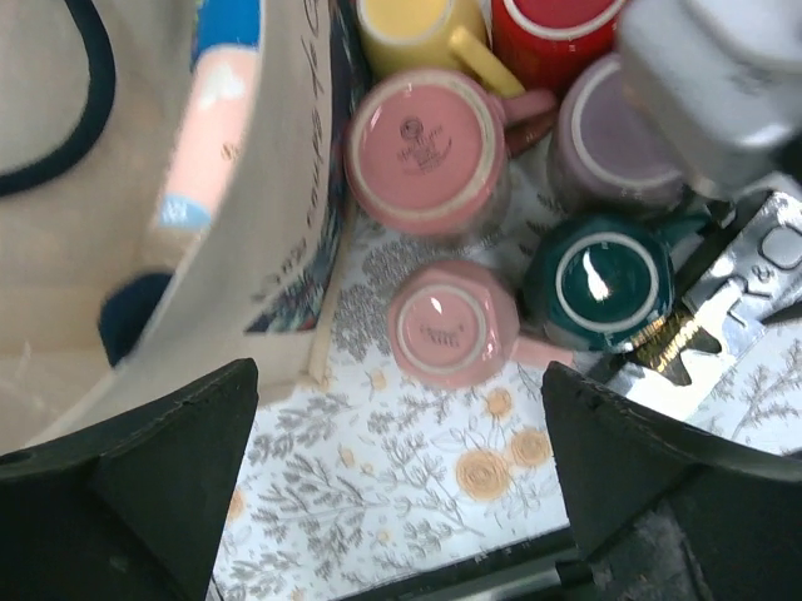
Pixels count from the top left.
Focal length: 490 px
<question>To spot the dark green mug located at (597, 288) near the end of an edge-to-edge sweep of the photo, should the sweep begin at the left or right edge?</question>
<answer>Left</answer>
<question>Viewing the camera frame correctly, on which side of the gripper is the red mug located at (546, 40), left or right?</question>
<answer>Right</answer>
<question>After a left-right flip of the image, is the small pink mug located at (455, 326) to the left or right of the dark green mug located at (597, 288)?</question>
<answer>Right</answer>
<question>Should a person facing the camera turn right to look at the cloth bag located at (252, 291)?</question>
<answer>Yes</answer>
